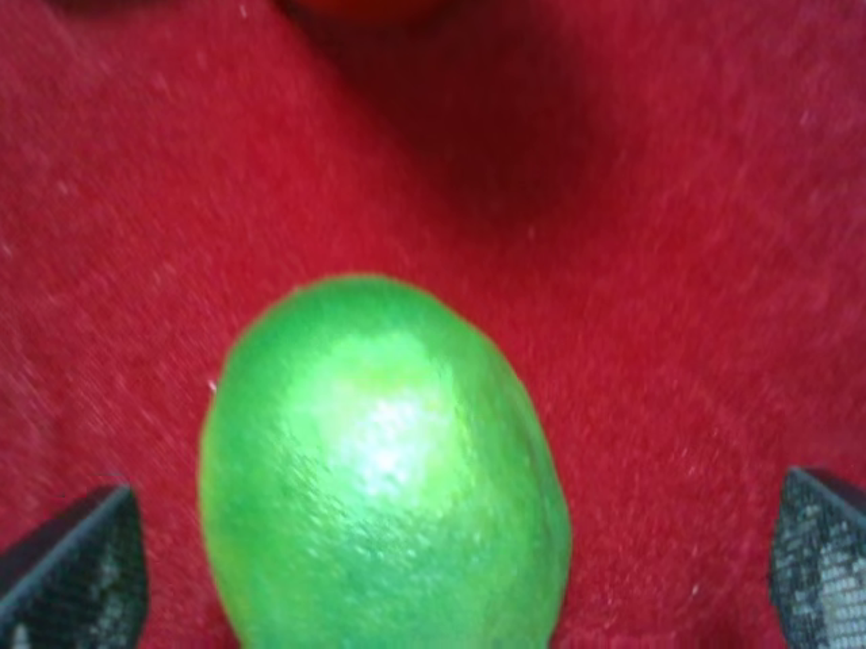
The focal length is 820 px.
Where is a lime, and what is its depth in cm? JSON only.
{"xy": [386, 473], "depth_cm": 12.5}
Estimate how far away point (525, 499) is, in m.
0.133
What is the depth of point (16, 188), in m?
0.183
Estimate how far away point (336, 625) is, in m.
0.124
